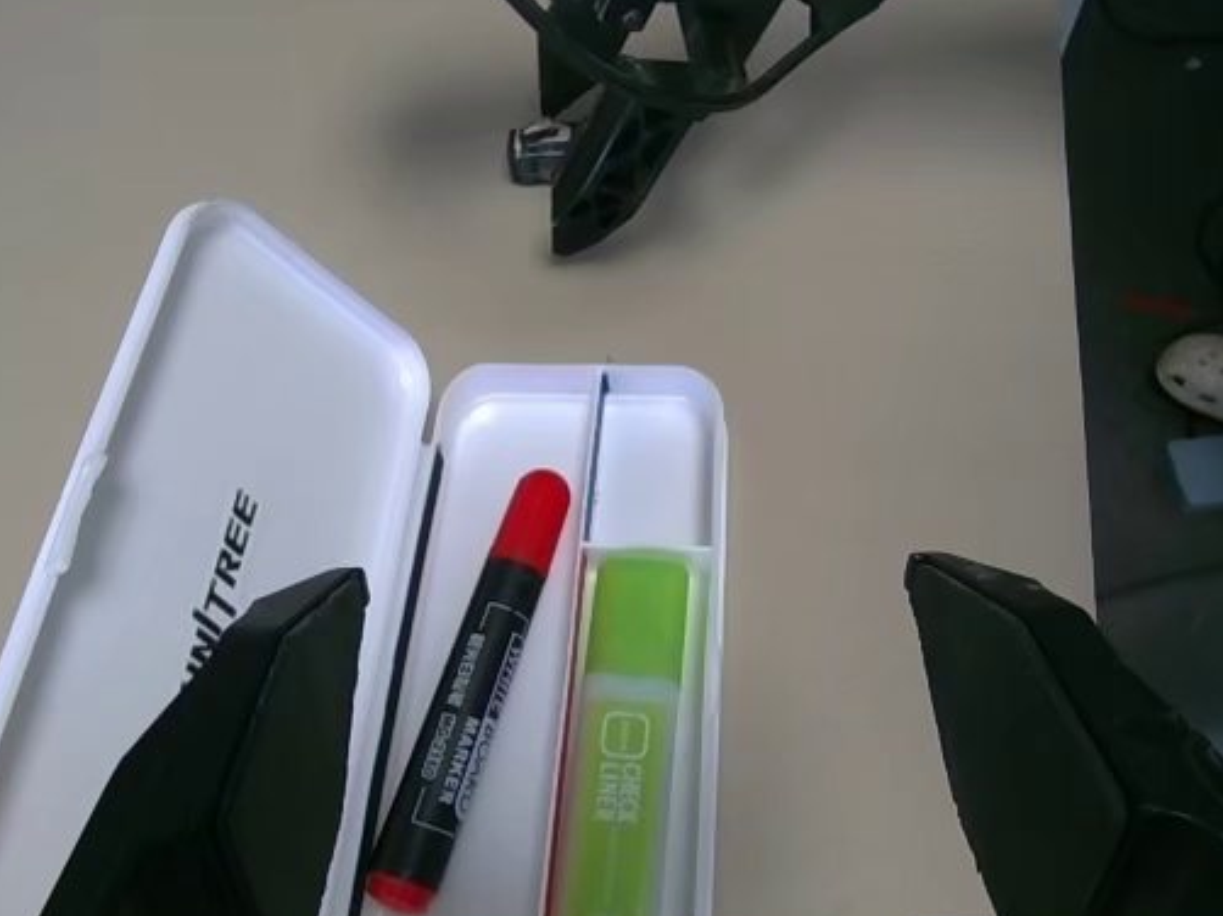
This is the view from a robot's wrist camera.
(1) If a pan meant to centre the lid went the wrong way, which edge of the view would the lid drift toward, left or right?
Solution: left
(2) If we cropped this photo down to only its right half, would the lid still be in it?
Solution: no
